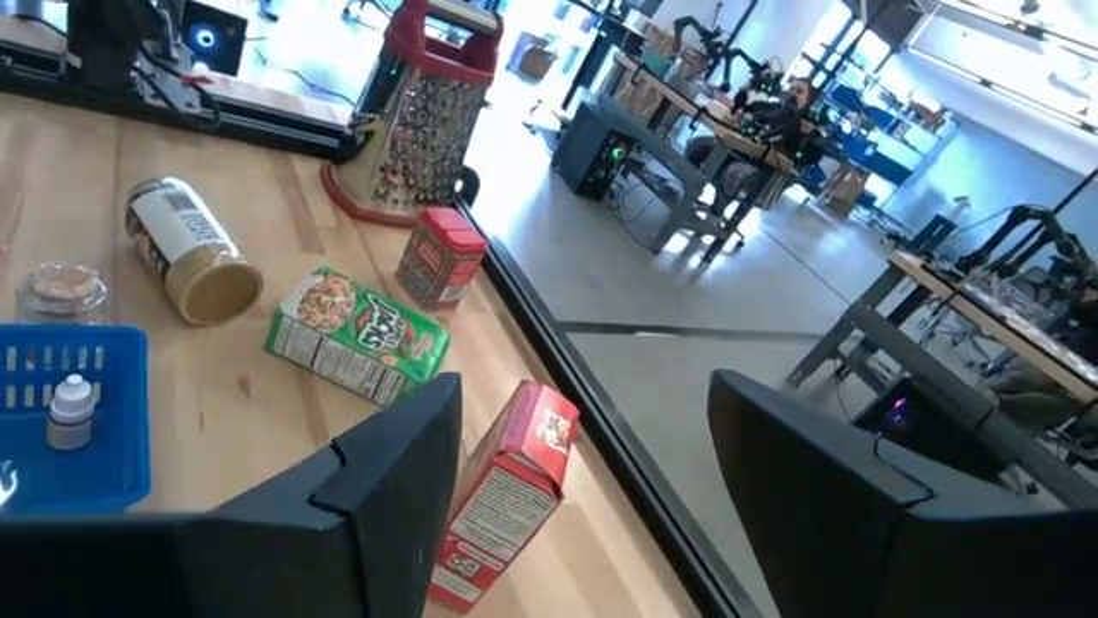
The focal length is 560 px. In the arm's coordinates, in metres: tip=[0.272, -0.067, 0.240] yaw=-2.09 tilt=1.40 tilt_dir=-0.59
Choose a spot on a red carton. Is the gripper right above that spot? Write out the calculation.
Red carton: at (506, 498)
Spot straight below the gripper: below the image
Gap right in the image ≈ 0.036 m
Gap up in the image ≈ 0.109 m
Image right, in the arm's axes = (cos(yaw), sin(yaw)) = (cos(-2.09), sin(-2.09)) = (-0.496, -0.868)
Image up, in the arm's axes = (-sin(yaw), cos(yaw)) = (0.868, -0.496)
Move = gap right × image right + gap up × image up = 0.036 × (-0.496, -0.868) + 0.109 × (0.868, -0.496) = (0.077, -0.085) m
Goal = tip + move = (0.272, -0.067) + (0.077, -0.085) = (0.349, -0.152) m
Length of the move = √(0.077² + (-0.085)²) = 0.115 m
Lined up (within 0.02 m)? 0.115 ≥ 0.02, so no
